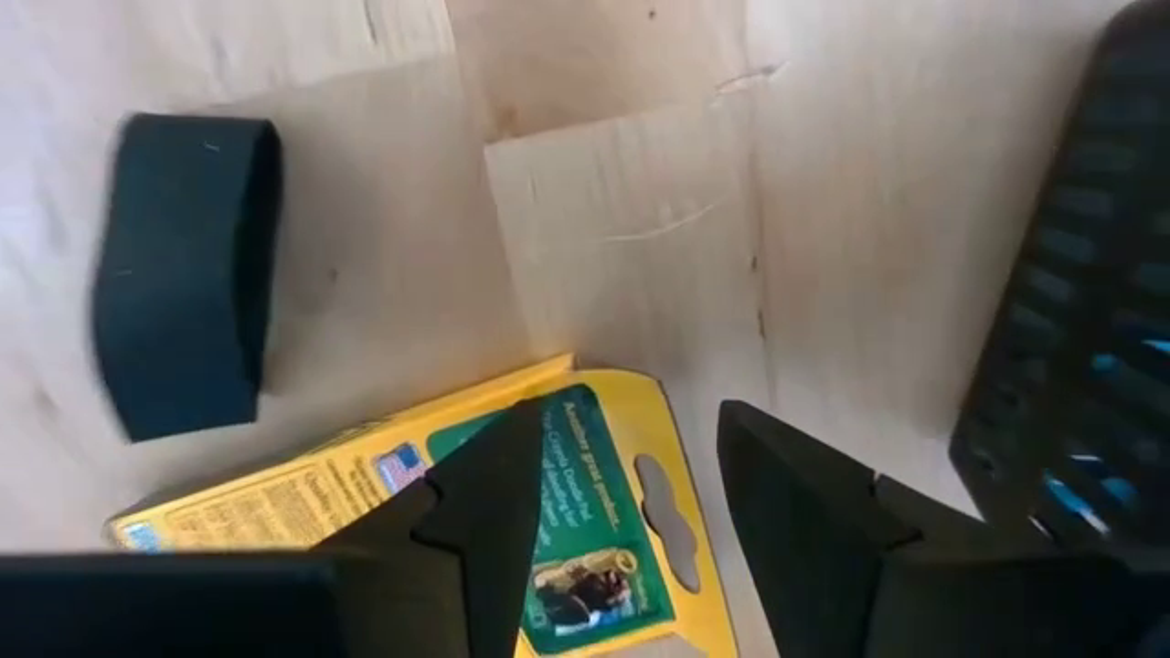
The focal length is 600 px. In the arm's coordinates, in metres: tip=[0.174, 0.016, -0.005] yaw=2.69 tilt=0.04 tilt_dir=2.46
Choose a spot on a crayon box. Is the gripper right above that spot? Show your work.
Crayon box: pixel (582, 485)
Going straight down, the gripper lands at: (640, 427)
Gap right in the picture ≈ -0.011 m
Gap up in the picture ≈ -0.013 m
Picture right, in the arm's axes = (cos(yaw), sin(yaw)) = (cos(2.69), sin(2.69)) = (-0.900, 0.436)
Picture up, in the arm's axes = (-sin(yaw), cos(yaw)) = (-0.436, -0.900)
Move = gap right · picture right + gap up · picture up = -0.011 · (-0.900, 0.436) + (-0.013) · (-0.436, -0.900) = (0.016, 0.007) m
Goal = tip + move = (0.174, 0.016) + (0.016, 0.007) = (0.190, 0.023) m
Distance to move = √(0.016² + 0.007²) = 0.017 m
Lined up (within 0.02 m)? 0.017 < 0.02, so yes
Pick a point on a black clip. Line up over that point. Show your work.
Black clip: pixel (183, 275)
Going straight down, the gripper lands at: (640, 427)
Gap right in the picture ≈ -0.072 m
Gap up in the picture ≈ 0.032 m
Picture right, in the arm's axes = (cos(yaw), sin(yaw)) = (cos(2.69), sin(2.69)) = (-0.900, 0.436)
Picture up, in the arm's axes = (-sin(yaw), cos(yaw)) = (-0.436, -0.900)
Move = gap right · picture right + gap up · picture up = -0.072 · (-0.900, 0.436) + 0.032 · (-0.436, -0.900) = (0.051, -0.060) m
Goal = tip + move = (0.174, 0.016) + (0.051, -0.060) = (0.225, -0.044) m
Distance to move = √(0.051² + (-0.060)²) = 0.079 m
Lined up before the move (within 0.02 m)? 0.079 ≥ 0.02, so no
